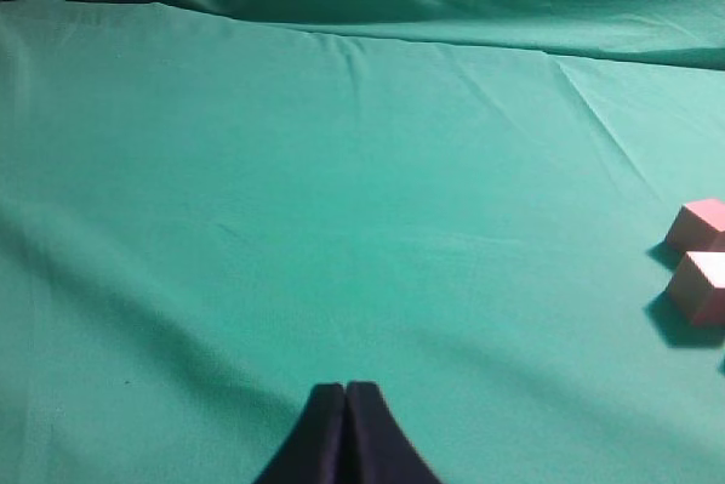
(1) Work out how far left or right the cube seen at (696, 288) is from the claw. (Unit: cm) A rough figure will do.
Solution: Probably 18 cm right.
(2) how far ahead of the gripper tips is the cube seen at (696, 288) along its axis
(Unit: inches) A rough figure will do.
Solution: Something like 7 in.
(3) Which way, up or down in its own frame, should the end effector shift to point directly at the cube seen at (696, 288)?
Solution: Move the gripper down.
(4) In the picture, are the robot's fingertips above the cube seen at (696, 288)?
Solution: No.
